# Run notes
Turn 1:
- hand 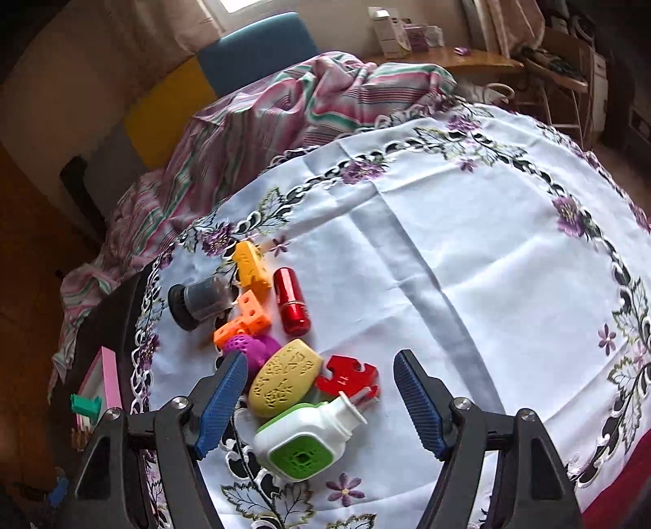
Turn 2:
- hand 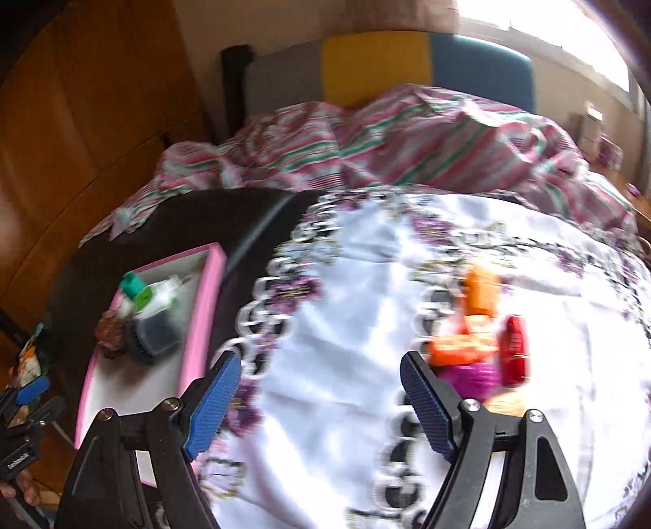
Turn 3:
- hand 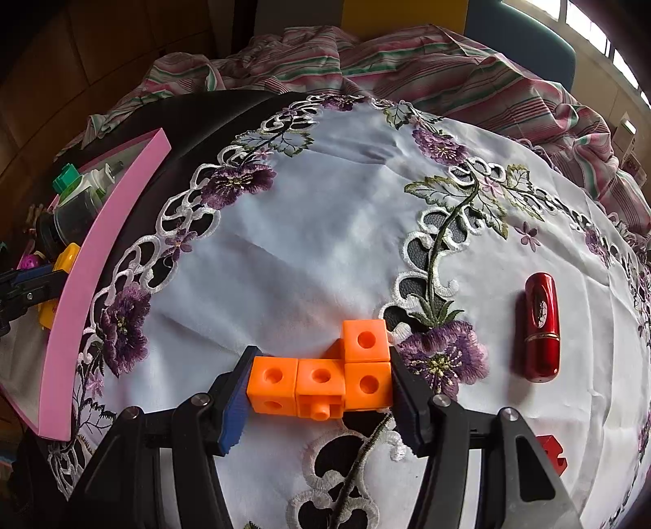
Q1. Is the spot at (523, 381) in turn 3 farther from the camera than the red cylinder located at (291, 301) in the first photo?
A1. nope

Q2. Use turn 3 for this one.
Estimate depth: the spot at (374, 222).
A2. 15.9 centimeters

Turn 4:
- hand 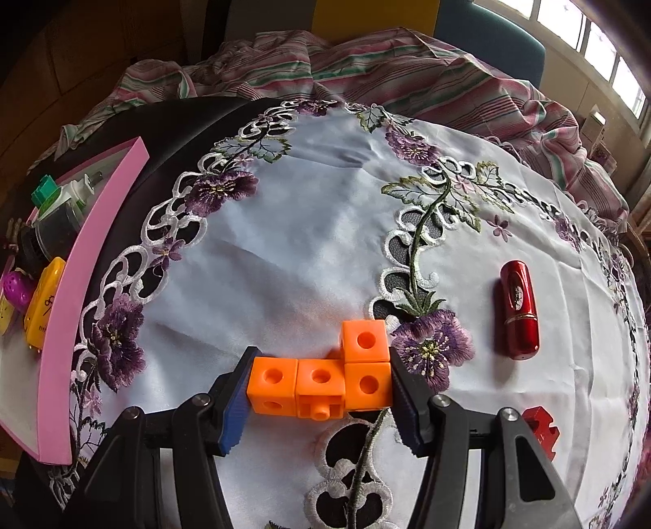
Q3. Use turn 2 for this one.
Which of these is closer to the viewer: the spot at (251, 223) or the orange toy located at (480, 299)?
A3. the orange toy located at (480, 299)

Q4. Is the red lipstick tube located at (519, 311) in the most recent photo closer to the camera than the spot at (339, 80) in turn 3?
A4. yep

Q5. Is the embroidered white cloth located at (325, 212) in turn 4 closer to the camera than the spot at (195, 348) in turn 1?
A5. yep

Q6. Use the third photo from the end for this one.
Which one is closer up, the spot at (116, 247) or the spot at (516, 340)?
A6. the spot at (516, 340)

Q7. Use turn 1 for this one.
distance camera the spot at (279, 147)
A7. 42.0 centimeters

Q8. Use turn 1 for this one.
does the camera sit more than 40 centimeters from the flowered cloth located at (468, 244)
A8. nope

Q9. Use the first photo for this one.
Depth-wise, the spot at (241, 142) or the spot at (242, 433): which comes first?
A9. the spot at (242, 433)

